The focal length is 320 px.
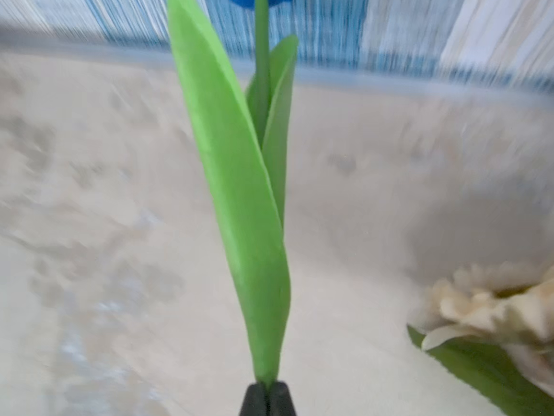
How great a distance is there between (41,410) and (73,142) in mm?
205

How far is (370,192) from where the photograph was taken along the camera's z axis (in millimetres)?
249

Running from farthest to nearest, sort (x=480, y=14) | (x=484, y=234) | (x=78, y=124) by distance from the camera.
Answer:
(x=78, y=124), (x=480, y=14), (x=484, y=234)

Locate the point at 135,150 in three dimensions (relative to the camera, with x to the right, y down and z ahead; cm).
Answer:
(-12.5, -4.7, 28.4)

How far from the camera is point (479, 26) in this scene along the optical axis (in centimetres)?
26.1

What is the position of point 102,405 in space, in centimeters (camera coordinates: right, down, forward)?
(-12.0, 12.7, 21.2)

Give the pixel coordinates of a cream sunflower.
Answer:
[523, 302]

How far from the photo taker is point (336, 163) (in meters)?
0.261

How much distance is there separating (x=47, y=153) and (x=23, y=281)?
0.362ft

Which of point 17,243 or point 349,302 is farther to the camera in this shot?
point 17,243

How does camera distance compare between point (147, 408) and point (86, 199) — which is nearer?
point (147, 408)

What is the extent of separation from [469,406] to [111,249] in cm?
26.8

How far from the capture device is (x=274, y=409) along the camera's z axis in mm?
79

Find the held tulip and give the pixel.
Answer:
(248, 188)

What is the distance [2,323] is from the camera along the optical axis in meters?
0.239

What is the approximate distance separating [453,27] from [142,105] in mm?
270

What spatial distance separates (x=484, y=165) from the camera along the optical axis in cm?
24.9

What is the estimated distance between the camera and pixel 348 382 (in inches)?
8.04

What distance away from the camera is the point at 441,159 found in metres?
0.254
